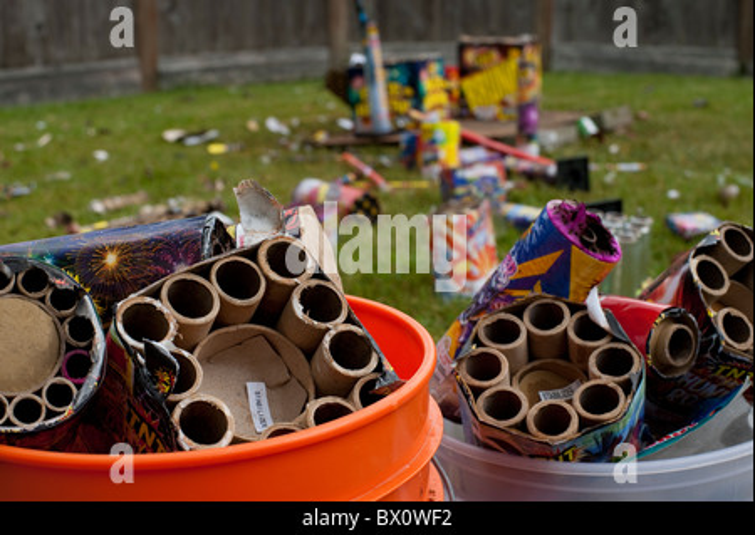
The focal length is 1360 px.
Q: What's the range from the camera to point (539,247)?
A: 92.9 cm
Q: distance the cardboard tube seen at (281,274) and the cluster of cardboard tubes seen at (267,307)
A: 2.4 cm
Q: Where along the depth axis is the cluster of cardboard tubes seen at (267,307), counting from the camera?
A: 82.7 cm
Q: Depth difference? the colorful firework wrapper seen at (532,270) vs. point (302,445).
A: 22.4 cm
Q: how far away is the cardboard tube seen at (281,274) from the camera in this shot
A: 81.8 cm
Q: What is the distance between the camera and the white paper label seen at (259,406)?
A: 80.6 cm
